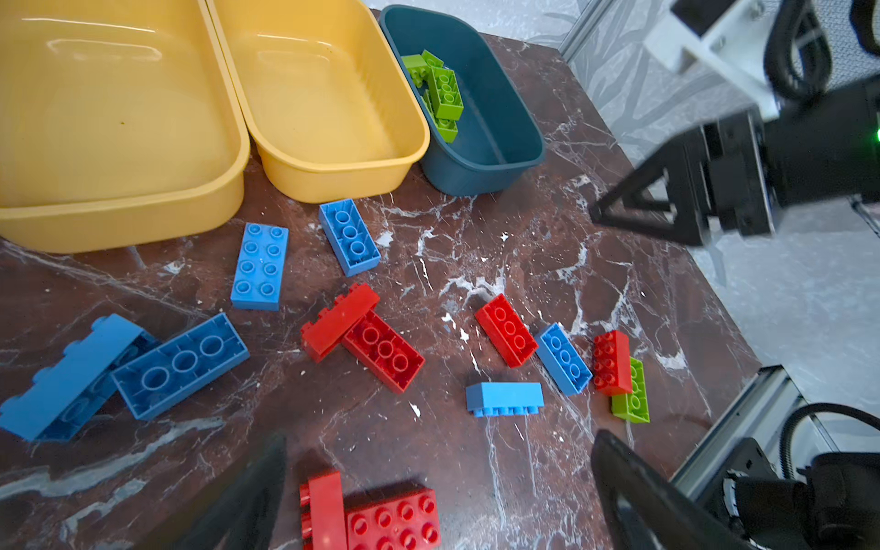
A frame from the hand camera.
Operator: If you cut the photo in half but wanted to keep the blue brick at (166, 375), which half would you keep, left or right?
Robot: left
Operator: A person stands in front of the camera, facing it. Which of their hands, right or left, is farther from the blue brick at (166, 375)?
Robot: left
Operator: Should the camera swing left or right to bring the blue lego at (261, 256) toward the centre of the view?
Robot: left
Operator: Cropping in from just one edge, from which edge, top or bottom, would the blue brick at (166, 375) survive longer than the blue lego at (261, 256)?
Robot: top
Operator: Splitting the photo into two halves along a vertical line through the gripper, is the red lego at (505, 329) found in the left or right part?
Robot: right
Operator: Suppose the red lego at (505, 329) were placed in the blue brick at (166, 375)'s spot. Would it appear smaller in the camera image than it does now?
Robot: no
